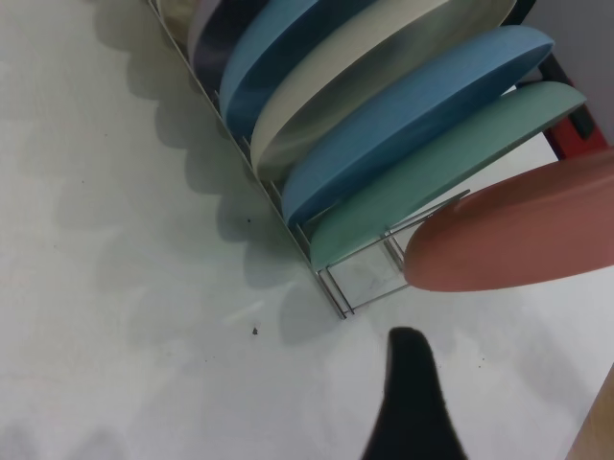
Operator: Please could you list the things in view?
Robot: Colored plates, a wire rack, a pale surface, a dark blurry shape
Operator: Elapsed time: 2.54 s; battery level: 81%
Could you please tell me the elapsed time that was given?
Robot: 2.54 s
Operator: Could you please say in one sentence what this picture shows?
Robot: The picture shows several colored plates standing in a metal wire rack on a pale surface, with a dark blurry shape in the foreground.
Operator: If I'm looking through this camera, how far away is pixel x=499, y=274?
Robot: About 30.0 centimeters.
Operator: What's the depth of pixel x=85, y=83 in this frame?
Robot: Around 37.2 centimeters.
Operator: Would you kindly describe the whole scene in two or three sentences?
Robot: A row of plates in colors such as blue, cream, green and salmon pink stands in a wire rack on a whitish surface. The salmon-pink one is at the right end of the row and leans away from the others. A dark, blurry shape, probably part of the gripper, rises from the bottom edge.
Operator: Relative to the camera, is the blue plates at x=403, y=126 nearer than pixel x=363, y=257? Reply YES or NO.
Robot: YES
